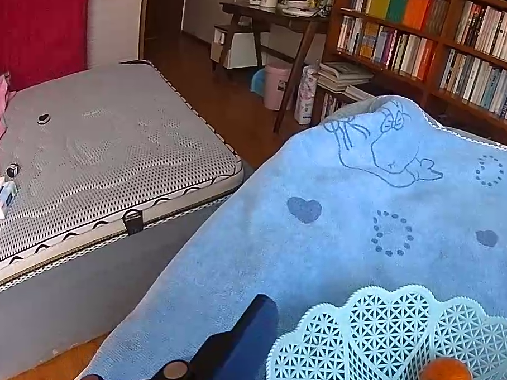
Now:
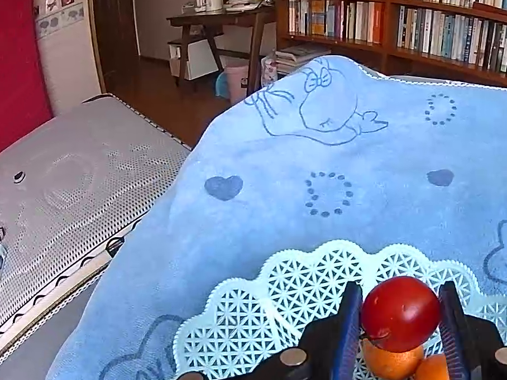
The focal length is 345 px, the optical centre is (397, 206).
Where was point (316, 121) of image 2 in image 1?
[384, 161]
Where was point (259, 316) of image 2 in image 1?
[337, 339]
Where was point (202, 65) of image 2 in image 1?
[243, 56]
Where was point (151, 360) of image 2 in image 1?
hidden
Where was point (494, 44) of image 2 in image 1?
out of view
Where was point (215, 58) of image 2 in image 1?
[257, 53]
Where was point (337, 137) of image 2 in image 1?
[400, 180]
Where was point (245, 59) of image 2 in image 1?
[288, 62]
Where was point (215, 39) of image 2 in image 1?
[261, 35]
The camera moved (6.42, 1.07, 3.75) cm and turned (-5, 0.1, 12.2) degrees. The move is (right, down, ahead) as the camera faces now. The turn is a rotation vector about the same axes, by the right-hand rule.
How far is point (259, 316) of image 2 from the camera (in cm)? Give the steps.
Match in image 1: (337, 339)
Lens distortion: too large to triangulate
Estimated depth ≈ 20.1 cm
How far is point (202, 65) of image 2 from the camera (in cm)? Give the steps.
Match in image 1: (243, 56)
Lens distortion: too large to triangulate
Estimated depth ≈ 254.4 cm
